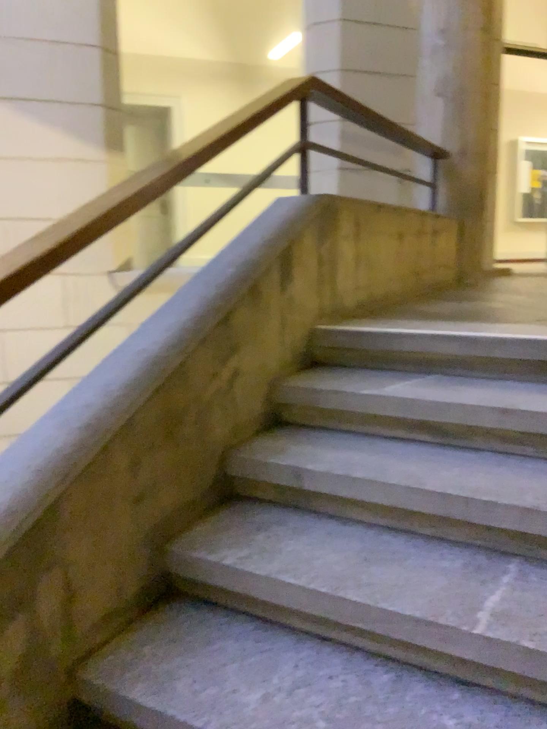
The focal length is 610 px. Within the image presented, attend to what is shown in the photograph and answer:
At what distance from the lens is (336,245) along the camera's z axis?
8.36 ft

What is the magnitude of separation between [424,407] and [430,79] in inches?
130

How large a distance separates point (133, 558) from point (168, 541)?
0.38 ft

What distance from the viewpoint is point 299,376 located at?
2.19 metres

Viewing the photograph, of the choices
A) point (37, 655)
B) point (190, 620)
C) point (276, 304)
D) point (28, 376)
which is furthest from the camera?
point (276, 304)

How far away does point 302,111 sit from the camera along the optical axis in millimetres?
2469

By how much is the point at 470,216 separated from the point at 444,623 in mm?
3906

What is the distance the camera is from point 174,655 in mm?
1394

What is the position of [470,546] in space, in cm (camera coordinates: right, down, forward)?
(50, 49, 156)

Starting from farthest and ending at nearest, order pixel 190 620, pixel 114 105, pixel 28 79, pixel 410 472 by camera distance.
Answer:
pixel 114 105
pixel 28 79
pixel 410 472
pixel 190 620

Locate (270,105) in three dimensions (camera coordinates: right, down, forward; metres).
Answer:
(-0.01, -0.90, 2.18)

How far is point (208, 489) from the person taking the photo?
183 cm

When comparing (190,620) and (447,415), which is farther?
(447,415)

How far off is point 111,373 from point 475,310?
2.01 meters

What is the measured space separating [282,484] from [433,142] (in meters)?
3.33

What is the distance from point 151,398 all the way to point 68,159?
3416mm

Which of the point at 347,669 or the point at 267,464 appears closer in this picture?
the point at 347,669

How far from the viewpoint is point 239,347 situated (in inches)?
76.5

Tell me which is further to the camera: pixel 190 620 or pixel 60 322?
pixel 60 322

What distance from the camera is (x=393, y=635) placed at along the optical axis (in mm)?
1364

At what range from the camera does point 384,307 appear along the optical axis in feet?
10.1

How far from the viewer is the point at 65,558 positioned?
1343mm

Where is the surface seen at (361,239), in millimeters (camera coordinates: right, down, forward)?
(412, -540, 2811)
